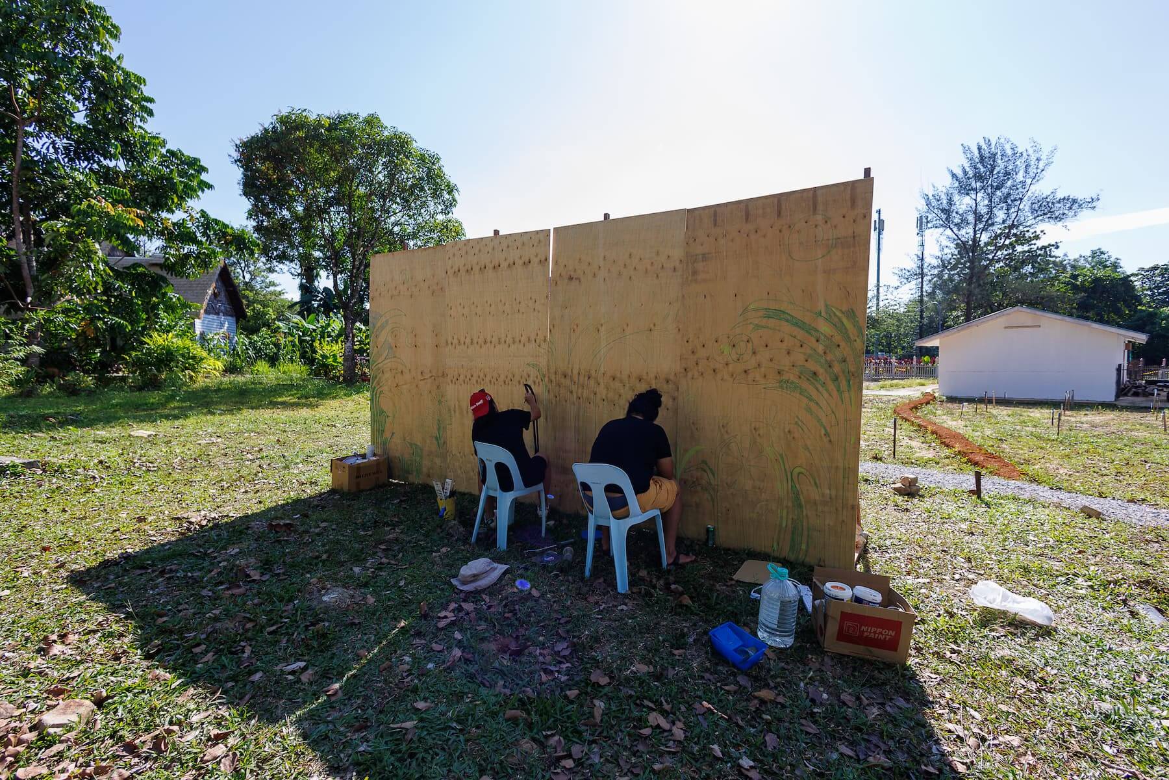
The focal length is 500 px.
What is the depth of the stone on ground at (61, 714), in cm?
255.9
